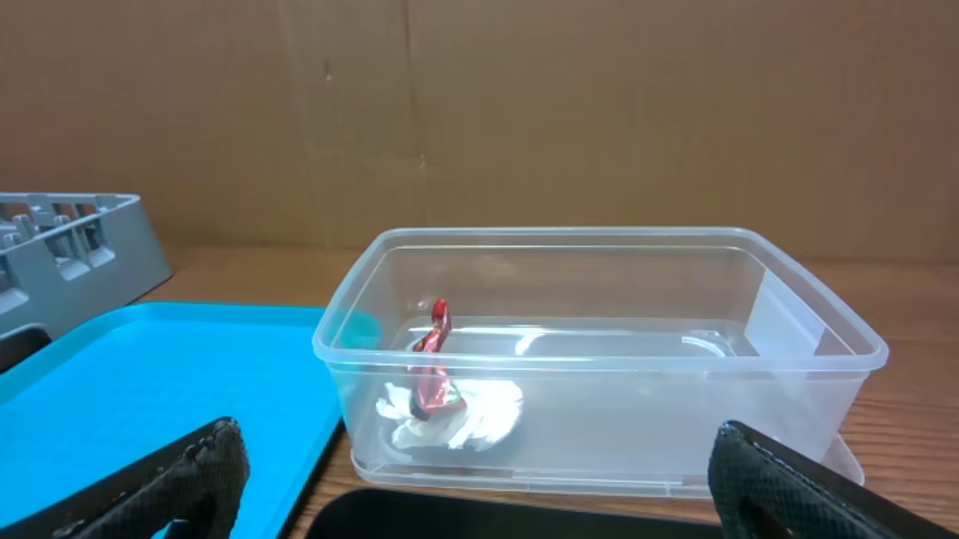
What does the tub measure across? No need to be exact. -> around 0.29 m
